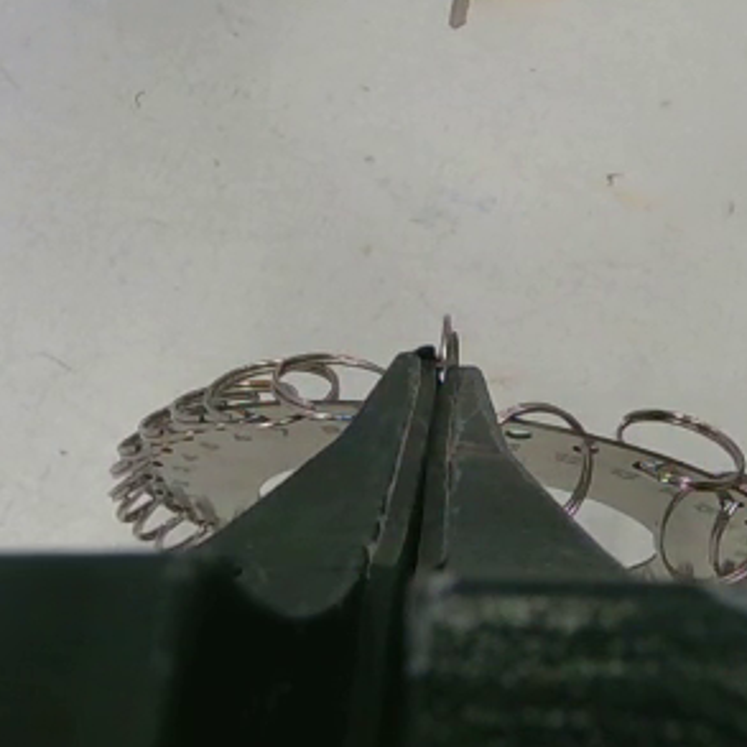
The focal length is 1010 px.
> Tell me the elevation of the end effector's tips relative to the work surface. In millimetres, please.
~209 mm
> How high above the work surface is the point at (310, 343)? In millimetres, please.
~0 mm
